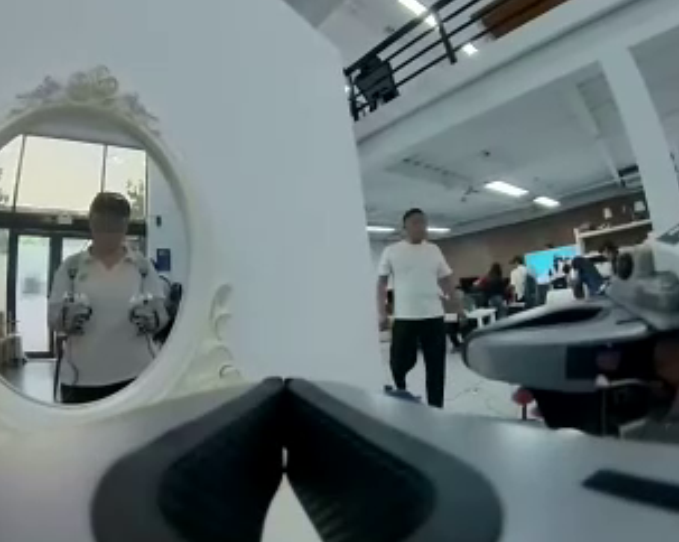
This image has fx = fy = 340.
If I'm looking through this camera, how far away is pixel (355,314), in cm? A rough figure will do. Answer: 97
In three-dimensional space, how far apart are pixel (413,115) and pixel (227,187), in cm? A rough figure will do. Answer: 233
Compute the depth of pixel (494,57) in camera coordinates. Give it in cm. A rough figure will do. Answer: 197
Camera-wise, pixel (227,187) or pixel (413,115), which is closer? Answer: pixel (227,187)
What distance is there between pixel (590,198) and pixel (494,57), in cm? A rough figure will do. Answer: 327
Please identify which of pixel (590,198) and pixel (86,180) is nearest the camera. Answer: pixel (86,180)
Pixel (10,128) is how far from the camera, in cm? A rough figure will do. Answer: 38
